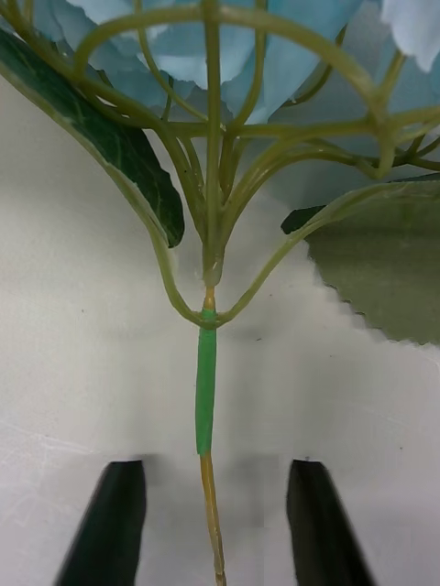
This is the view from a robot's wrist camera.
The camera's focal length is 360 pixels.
i need the depth for point x=406, y=328
(in cm) Digits only. Answer: 10.7
From this vantage point, how far off is point x=154, y=305, in cm? Digits only. Answer: 10.4
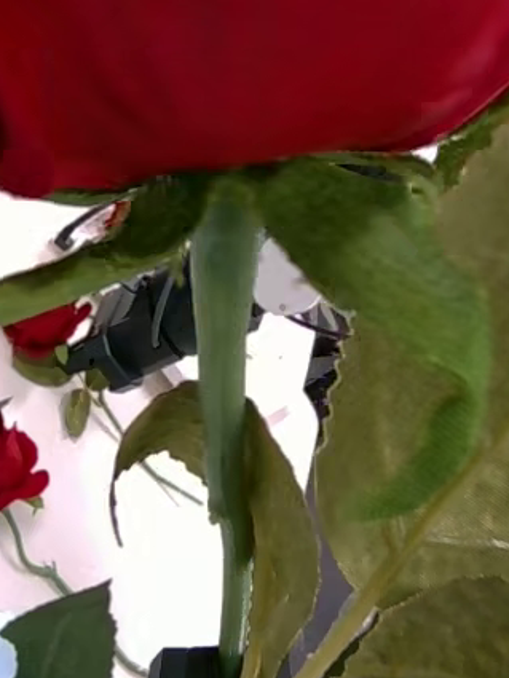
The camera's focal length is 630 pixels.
i need the depth for point x=27, y=541
(in cm) Digits only. Answer: 49.1
From this vantage point, how far off is point x=34, y=222, in cm? Digits only. Answer: 71.4
